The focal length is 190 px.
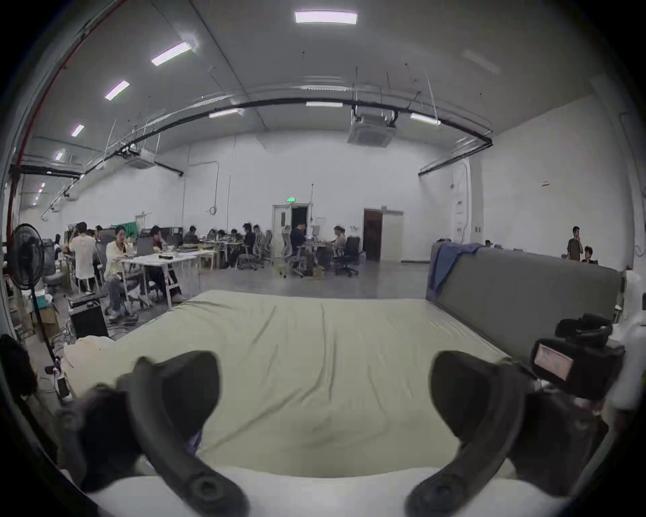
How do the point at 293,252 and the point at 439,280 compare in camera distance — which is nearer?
the point at 439,280

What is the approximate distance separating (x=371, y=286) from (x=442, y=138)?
6.85m

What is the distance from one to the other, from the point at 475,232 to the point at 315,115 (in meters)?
7.54

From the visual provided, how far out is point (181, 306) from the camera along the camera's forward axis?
111.5 cm

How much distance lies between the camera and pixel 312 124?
635.1 centimetres

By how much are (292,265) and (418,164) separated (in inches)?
264.65

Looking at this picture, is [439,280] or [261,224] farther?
[261,224]

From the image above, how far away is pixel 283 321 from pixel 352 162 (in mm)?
7401

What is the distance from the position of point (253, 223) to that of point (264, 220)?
44.6 cm

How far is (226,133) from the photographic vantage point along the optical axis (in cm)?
640.6

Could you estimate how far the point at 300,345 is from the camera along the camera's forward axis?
0.85m

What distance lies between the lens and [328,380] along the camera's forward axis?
62.3 cm

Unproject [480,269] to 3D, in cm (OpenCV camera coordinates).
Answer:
(93.0, 6.1, 88.4)

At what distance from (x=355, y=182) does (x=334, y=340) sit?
718.0 cm

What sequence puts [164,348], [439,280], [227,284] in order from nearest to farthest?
[164,348] → [439,280] → [227,284]

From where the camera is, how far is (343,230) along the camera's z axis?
18.137ft

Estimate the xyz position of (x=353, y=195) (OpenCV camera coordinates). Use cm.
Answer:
(118.8, -250.5, 716.6)

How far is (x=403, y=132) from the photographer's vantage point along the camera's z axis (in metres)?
6.11

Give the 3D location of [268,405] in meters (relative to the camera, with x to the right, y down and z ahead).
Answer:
(-0.174, 0.466, 0.480)

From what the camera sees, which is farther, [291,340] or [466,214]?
[466,214]

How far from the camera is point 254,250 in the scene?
4.95m

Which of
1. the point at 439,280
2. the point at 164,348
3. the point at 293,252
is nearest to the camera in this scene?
the point at 164,348

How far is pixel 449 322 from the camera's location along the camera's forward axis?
41.17 inches
